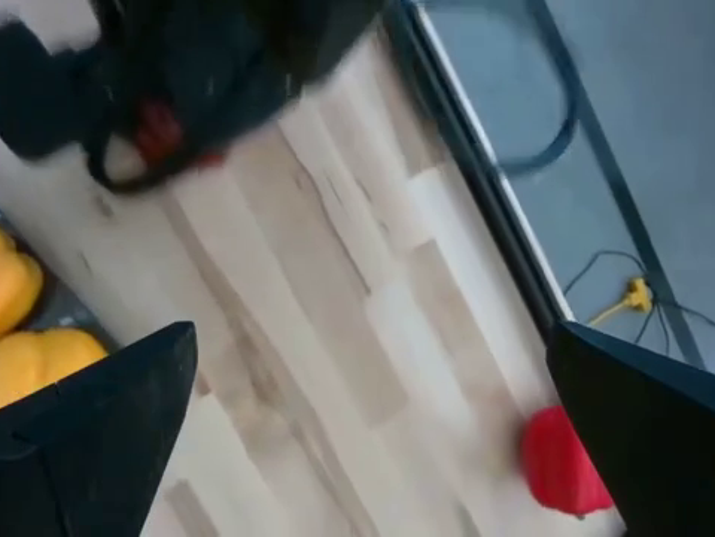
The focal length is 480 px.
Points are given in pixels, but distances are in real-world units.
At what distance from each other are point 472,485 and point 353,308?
0.618 feet

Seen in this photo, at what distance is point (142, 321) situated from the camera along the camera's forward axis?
0.341 metres

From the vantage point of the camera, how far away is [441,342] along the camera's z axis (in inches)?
16.59

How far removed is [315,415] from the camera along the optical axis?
38.0 cm

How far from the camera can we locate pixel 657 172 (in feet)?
5.517

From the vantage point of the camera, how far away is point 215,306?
1.179 ft

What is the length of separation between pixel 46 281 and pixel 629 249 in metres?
1.702

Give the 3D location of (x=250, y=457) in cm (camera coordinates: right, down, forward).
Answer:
(-8.0, 14.2, 36.1)

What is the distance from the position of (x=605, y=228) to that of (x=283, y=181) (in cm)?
147.7

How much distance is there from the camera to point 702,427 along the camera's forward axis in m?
0.069

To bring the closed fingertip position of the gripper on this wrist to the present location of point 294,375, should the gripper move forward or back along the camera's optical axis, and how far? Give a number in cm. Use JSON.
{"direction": "forward", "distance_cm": 26.7}

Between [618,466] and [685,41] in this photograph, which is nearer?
[618,466]

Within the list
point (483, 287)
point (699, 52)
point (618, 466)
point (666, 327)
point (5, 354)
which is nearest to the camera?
point (618, 466)

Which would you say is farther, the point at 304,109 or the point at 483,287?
the point at 483,287

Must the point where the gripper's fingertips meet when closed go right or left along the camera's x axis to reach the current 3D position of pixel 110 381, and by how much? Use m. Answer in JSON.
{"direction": "left", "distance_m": 0.046}

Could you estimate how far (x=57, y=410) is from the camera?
6.5cm

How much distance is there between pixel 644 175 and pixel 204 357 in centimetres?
173.9

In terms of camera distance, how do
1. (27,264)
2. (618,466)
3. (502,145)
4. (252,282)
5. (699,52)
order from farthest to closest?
1. (699,52)
2. (502,145)
3. (252,282)
4. (27,264)
5. (618,466)

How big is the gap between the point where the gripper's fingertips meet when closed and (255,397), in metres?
0.280

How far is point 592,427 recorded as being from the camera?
0.309 feet

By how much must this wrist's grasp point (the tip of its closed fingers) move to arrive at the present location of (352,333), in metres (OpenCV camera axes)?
(-0.011, 0.034, 0.285)

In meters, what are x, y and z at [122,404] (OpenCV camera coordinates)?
(-0.037, 0.022, 0.076)

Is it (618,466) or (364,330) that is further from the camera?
(364,330)

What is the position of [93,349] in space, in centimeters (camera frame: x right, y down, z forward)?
(-15.5, 4.8, 27.7)

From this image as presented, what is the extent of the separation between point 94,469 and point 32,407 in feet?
0.041

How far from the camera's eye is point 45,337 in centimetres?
26.8

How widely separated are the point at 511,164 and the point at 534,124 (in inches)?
6.43
